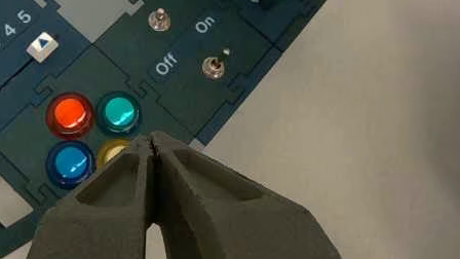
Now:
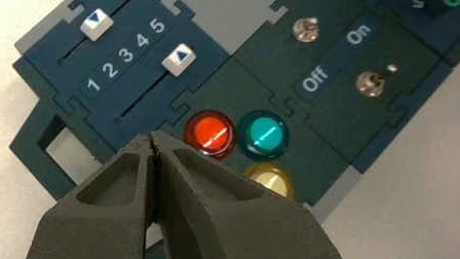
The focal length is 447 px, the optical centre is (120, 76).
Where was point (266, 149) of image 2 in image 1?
[120, 126]
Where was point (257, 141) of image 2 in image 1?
[112, 119]
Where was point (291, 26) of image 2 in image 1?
[146, 17]
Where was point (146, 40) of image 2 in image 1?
[13, 30]
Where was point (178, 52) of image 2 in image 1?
[39, 40]
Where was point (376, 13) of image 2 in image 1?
[220, 6]
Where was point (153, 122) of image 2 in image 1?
[17, 105]
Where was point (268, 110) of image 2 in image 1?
[124, 91]
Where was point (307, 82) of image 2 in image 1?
[159, 66]
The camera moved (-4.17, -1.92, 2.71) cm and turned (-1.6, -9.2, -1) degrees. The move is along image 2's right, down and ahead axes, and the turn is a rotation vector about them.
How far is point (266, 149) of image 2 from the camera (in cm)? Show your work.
Same point in image 1: (120, 126)
Lens distortion: small
Corrected for the turn = (120, 126) rotated by (1.6, 9.2, 1) degrees = (192, 115)
Parallax in x = 192 - 266 = -74 px
Pixels from centre = 192 - 120 = 72 px
Depth = (focal length × move right - pixels from centre × move ahead) / parallax = (447 × (-4.17) - 72 × 2.71) / (-74) = (-1863.99 - 195.12) / (-74) = -2059.11 / (-74) = 27.8 cm
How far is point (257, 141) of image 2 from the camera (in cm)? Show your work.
Same point in image 1: (112, 119)
Lens distortion: small
Corrected for the turn = (112, 119) rotated by (1.6, 9.2, 1) degrees = (183, 107)
Parallax in x = 183 - 257 = -74 px
Pixels from centre = 183 - 120 = 63 px
Depth = (focal length × move right - pixels from centre × move ahead) / parallax = (447 × (-4.17) - 63 × 2.71) / (-74) = (-1863.99 - 170.73) / (-74) = -2034.72 / (-74) = 27.5 cm
